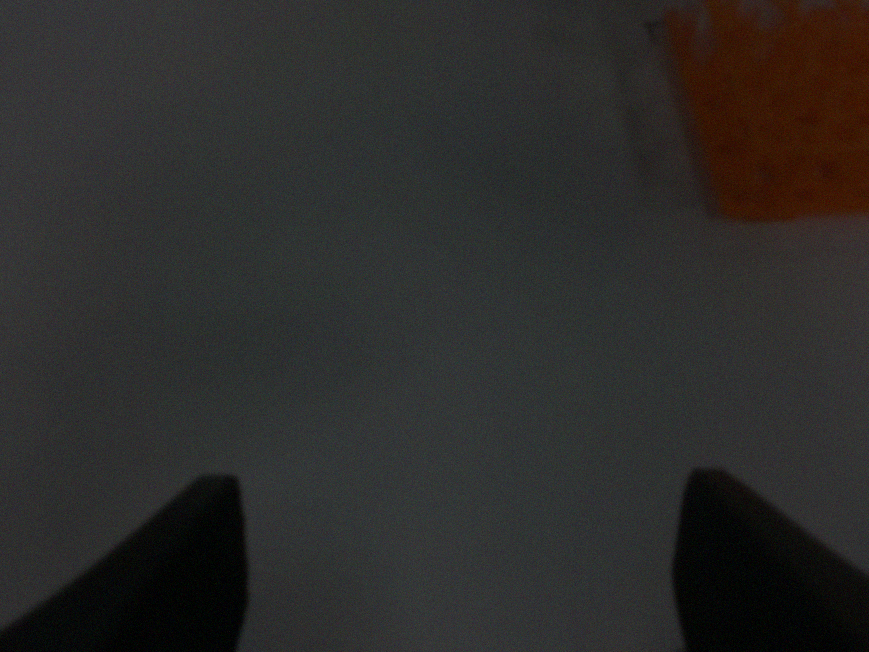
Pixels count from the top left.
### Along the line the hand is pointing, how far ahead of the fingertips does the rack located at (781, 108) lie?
0.341 meters.

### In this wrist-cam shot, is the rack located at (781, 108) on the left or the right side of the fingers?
Right.

